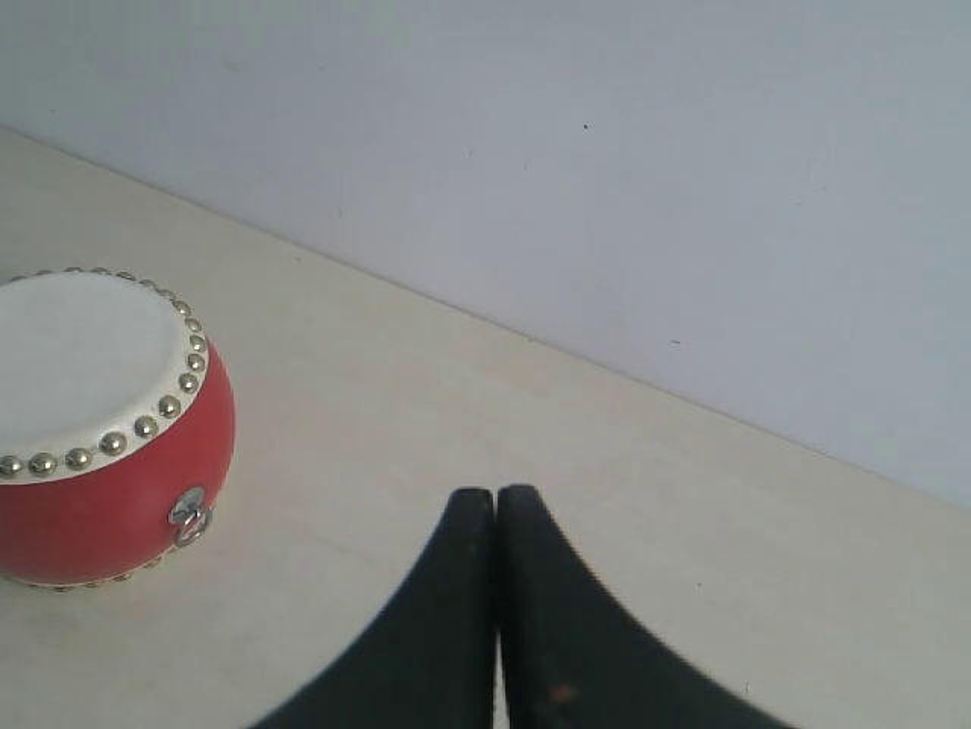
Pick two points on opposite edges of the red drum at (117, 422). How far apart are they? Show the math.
True span ~ 14.3 cm
Edge pixels: (117, 275), (117, 579)
Span in the image = 579 - 275 = 304 px
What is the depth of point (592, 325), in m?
0.518
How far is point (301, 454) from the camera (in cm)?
43.9
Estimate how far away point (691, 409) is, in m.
0.517
